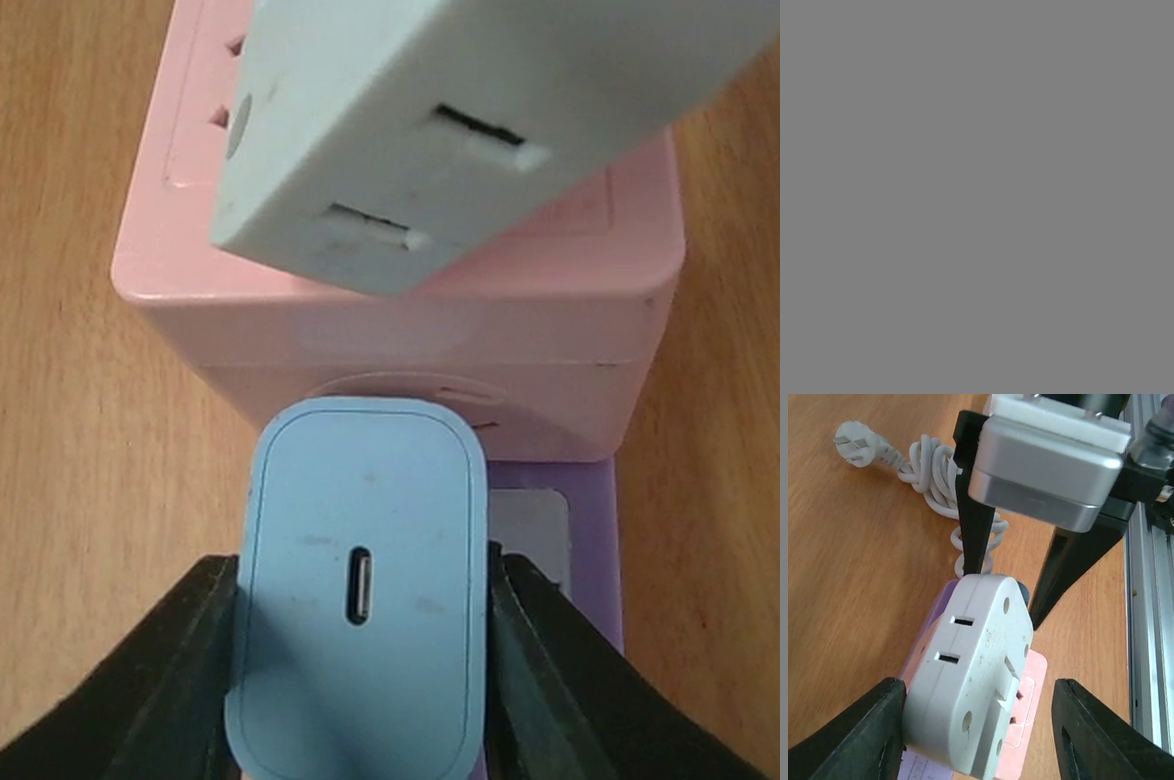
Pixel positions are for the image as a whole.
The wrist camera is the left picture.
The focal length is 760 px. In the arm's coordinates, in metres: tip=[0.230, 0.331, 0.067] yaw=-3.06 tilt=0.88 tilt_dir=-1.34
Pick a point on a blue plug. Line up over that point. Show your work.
Blue plug: at (363, 613)
Going straight down, the gripper lands at: (361, 595)
Gap right in the picture ≈ 0.002 m
Gap up in the picture ≈ -0.002 m
Picture right, in the arm's axes = (cos(yaw), sin(yaw)) = (cos(-3.06), sin(-3.06)) = (-0.997, -0.082)
Picture up, in the arm's axes = (-sin(yaw), cos(yaw)) = (0.082, -0.997)
Move = gap right * picture right + gap up * picture up = 0.002 * (-0.997, -0.082) + (-0.002) * (0.082, -0.997) = (-0.002, 0.002) m
Target = tip + move = (0.230, 0.331) + (-0.002, 0.002) = (0.228, 0.333) m
Length of the move = sqrt((-0.002)^2 + 0.002^2) = 0.003 m
Already lined up (within 0.02 m)? 0.003 < 0.02, so yes
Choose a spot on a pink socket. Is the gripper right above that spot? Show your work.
Pink socket: at (420, 315)
Going straight down, the gripper lands at: (361, 595)
Gap right in the picture ≈ 0.011 m
Gap up in the picture ≈ 0.025 m
Picture right, in the arm's axes = (cos(yaw), sin(yaw)) = (cos(-3.06), sin(-3.06)) = (-0.997, -0.082)
Picture up, in the arm's axes = (-sin(yaw), cos(yaw)) = (0.082, -0.997)
Move = gap right * picture right + gap up * picture up = 0.011 * (-0.997, -0.082) + 0.025 * (0.082, -0.997) = (-0.009, -0.026) m
Target = tip + move = (0.230, 0.331) + (-0.009, -0.026) = (0.221, 0.305) m
Length of the move = sqrt((-0.009)^2 + (-0.026)^2) = 0.028 m
Lined up (within 0.02 m)? 0.028 >= 0.02, so no
